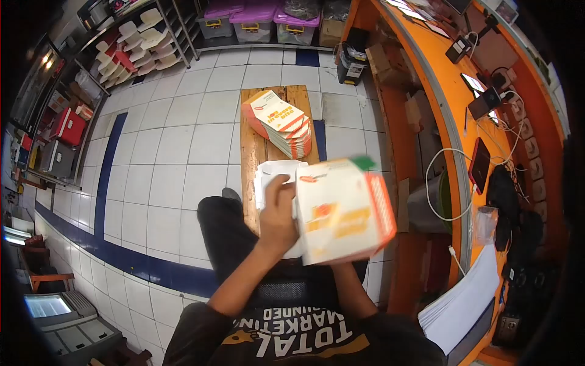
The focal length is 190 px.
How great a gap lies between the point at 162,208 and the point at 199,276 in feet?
1.639

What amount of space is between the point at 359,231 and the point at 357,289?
0.581 ft

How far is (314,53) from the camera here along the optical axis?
4.372ft

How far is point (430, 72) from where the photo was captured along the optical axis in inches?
13.30

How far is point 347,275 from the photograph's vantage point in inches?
12.48

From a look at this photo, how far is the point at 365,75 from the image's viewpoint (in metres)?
1.317

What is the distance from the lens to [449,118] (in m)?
0.311

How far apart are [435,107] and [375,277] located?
1047 mm

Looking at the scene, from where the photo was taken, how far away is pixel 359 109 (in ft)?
4.004

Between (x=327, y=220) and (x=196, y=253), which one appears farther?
(x=196, y=253)

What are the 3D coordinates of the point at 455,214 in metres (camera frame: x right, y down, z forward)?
(0.385, 0.074, 0.297)

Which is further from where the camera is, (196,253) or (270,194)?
(196,253)

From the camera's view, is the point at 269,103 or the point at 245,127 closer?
the point at 269,103

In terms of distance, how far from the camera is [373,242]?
0.236 metres

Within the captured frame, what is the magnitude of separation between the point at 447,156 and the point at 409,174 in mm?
531

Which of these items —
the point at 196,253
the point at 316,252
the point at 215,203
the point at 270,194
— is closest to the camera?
the point at 316,252

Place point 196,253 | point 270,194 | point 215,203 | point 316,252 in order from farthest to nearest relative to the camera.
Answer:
point 196,253 → point 215,203 → point 270,194 → point 316,252

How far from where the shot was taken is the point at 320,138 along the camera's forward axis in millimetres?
1177

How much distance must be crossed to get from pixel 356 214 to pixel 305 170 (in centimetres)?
11.2

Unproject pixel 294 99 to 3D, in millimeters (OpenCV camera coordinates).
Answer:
(28, -349, 741)

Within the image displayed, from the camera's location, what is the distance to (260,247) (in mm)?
326

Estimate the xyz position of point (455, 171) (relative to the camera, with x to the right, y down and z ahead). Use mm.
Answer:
(387, -26, 305)

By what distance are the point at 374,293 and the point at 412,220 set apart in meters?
0.633
